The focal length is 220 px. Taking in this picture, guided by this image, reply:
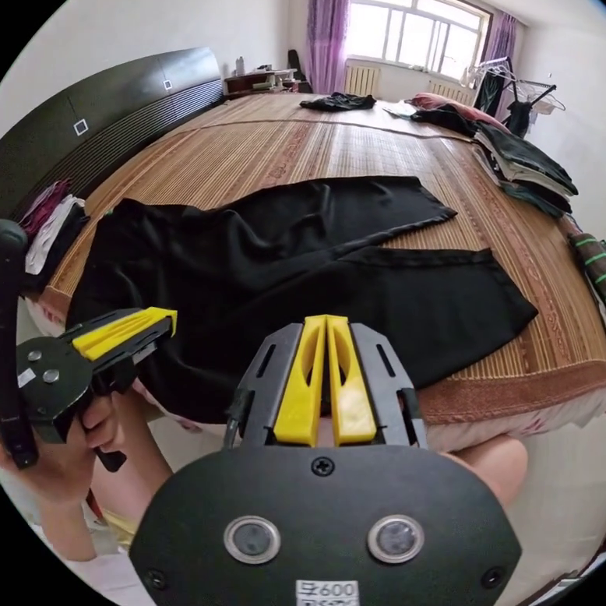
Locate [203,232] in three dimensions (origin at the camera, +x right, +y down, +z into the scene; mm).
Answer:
(-188, -128, 375)

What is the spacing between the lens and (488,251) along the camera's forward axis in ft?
1.082

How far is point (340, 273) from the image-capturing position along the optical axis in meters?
0.318

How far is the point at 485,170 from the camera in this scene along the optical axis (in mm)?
491

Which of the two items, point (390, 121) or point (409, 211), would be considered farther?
point (390, 121)

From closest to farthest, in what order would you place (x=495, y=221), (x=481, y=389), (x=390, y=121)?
(x=481, y=389) < (x=495, y=221) < (x=390, y=121)

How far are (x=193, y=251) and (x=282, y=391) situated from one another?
0.356 metres

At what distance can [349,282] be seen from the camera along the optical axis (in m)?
0.316

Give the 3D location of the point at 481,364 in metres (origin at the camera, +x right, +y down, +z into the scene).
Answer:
(0.247, 0.092, 0.235)

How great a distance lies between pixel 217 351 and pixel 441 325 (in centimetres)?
30.9

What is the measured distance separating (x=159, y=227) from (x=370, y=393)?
0.510 m

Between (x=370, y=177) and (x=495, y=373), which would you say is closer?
(x=495, y=373)

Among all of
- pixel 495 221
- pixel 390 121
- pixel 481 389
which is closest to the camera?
pixel 481 389

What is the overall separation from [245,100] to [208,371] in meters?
1.833

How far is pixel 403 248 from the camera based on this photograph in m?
0.360

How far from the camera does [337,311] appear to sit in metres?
0.298

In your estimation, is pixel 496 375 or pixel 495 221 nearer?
pixel 496 375

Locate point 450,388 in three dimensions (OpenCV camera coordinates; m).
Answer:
(0.188, 0.114, 0.230)

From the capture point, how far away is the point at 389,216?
0.402 metres

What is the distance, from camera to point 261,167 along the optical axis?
0.529 metres

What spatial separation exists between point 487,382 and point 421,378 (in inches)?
4.27

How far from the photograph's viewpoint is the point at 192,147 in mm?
661

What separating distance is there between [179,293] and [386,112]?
1361mm
